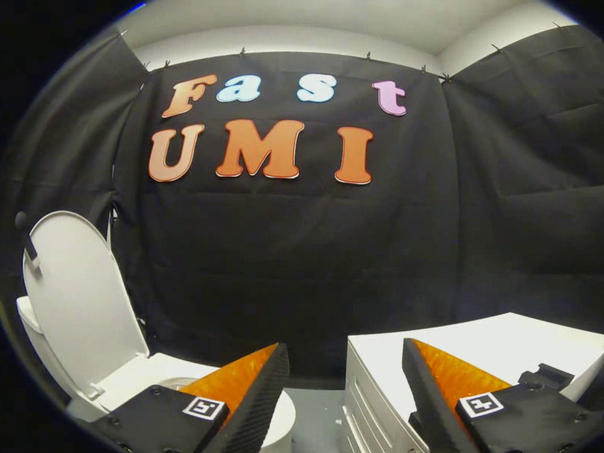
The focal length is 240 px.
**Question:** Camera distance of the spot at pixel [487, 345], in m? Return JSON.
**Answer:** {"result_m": 0.369}

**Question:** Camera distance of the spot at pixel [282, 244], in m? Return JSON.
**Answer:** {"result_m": 1.078}

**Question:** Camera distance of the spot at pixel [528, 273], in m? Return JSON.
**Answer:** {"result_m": 0.671}

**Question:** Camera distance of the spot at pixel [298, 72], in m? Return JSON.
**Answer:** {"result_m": 1.112}

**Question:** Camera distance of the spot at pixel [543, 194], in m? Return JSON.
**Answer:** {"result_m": 0.617}

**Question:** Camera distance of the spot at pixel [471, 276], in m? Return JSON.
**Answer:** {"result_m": 0.969}

